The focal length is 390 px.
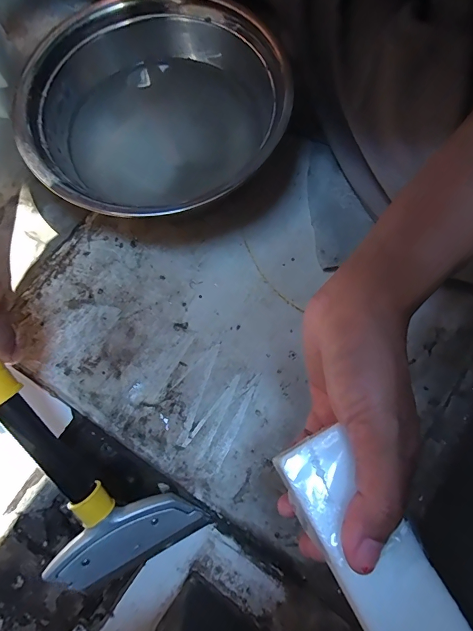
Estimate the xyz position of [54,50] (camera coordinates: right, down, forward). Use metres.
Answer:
(-0.163, -0.238, 0.349)

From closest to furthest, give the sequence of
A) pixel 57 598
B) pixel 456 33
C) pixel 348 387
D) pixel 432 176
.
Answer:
pixel 348 387 < pixel 432 176 < pixel 456 33 < pixel 57 598

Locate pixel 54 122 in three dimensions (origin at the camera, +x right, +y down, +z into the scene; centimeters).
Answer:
(-16.7, -17.7, 35.7)

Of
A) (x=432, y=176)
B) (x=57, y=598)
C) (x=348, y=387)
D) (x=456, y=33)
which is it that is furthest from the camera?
(x=57, y=598)

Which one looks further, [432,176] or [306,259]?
[306,259]

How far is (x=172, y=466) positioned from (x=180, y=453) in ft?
0.04

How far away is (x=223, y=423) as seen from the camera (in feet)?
1.06

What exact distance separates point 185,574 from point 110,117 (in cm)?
40.7

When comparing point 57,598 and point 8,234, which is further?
point 8,234

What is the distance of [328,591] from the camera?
11.25 inches

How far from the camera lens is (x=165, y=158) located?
377mm

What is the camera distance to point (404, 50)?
290mm

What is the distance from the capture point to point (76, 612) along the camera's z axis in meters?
0.32

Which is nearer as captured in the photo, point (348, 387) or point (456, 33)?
point (348, 387)

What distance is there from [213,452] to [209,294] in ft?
0.45

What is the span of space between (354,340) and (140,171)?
289mm

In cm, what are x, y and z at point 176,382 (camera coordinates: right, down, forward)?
(-5.1, 5.8, 33.5)

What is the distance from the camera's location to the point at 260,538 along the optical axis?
0.30m

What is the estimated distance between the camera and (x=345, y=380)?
0.17 m

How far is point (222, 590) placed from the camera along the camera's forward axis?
290 millimetres

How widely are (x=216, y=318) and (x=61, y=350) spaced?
13.9 centimetres

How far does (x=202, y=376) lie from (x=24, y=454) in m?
0.15

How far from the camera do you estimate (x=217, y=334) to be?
0.34 m
